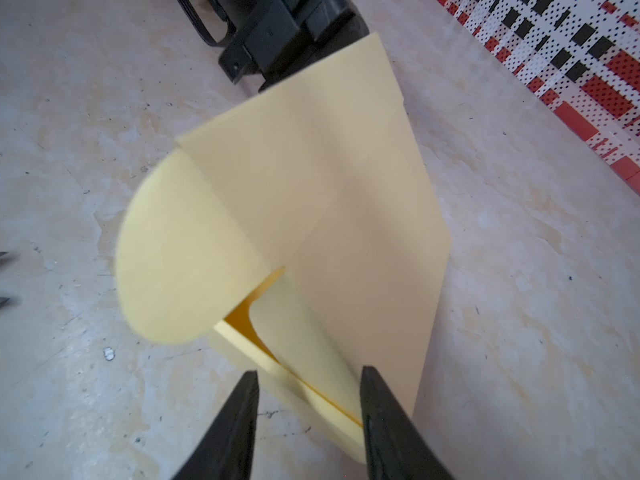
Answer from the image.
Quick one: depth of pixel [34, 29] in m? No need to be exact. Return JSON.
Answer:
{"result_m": 0.25}
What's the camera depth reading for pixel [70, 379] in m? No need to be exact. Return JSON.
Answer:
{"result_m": 0.15}
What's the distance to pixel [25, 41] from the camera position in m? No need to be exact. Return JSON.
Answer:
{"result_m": 0.24}
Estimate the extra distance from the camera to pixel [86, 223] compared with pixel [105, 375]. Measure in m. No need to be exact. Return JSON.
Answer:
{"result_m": 0.03}
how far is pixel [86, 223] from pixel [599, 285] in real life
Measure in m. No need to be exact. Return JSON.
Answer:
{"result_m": 0.46}
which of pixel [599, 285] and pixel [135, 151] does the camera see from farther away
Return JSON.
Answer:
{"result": "pixel [599, 285]"}
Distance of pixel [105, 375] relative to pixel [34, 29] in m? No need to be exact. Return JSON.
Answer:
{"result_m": 0.33}
